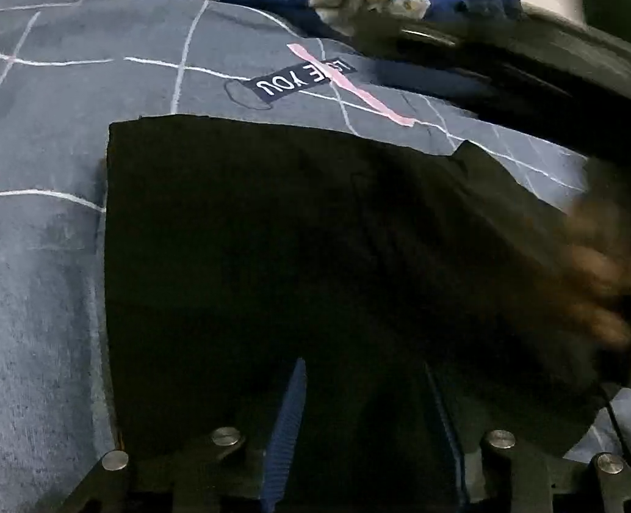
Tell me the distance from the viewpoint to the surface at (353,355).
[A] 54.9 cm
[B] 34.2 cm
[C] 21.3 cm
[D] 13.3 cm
[D] 13.3 cm
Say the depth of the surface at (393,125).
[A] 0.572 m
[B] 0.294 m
[B] 0.294 m
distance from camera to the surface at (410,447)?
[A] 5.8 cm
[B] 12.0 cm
[B] 12.0 cm
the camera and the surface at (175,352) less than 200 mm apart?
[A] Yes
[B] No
[A] Yes
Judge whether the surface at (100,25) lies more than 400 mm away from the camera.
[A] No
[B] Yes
[A] No
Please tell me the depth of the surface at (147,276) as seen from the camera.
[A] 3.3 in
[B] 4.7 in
[B] 4.7 in
